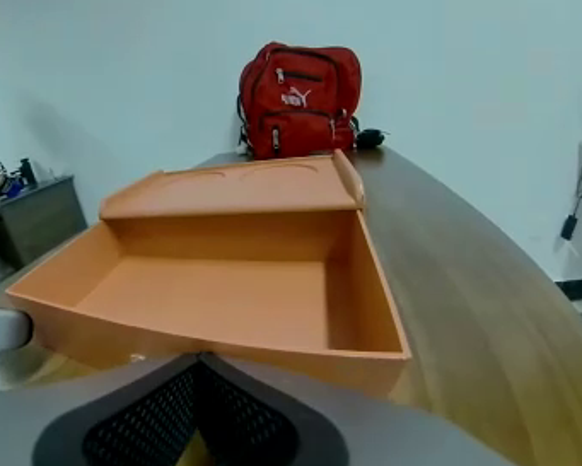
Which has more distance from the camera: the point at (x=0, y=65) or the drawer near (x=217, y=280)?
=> The point at (x=0, y=65).
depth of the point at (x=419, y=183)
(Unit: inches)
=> About 17.0 inches.
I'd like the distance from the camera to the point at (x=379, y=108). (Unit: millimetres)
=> About 843 millimetres.
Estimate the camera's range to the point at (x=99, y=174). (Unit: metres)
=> About 1.001 metres.
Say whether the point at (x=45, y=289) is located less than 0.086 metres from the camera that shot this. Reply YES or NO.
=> NO.
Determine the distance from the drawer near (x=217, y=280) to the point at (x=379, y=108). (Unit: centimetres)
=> About 85.3 centimetres.
